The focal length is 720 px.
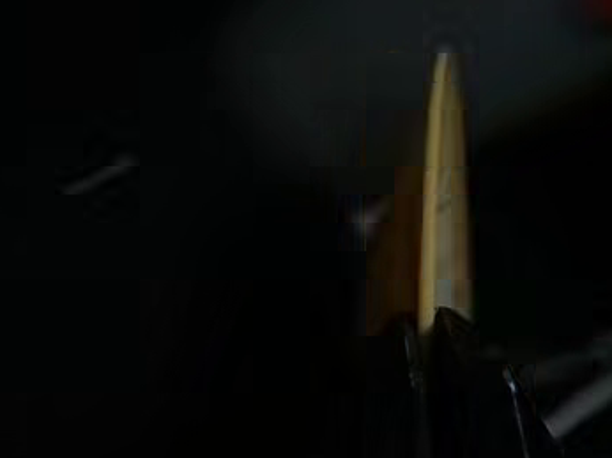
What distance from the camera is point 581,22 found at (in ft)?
0.911

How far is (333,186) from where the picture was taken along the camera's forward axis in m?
0.345

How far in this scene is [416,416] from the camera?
0.081 m

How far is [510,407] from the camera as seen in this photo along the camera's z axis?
0.260ft

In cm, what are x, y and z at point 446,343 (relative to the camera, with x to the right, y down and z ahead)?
(1.9, 1.5, 9.3)

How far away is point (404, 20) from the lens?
289 millimetres

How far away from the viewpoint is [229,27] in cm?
31.2

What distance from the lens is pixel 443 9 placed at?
28.3 centimetres

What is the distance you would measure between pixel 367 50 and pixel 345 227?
0.092 m

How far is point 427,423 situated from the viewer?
83mm

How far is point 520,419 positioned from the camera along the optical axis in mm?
78

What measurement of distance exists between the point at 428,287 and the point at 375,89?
20.7 centimetres

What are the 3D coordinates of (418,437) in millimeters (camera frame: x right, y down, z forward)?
(13, 23, 79)

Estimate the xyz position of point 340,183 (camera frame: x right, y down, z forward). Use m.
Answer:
(0.017, -0.022, 0.342)
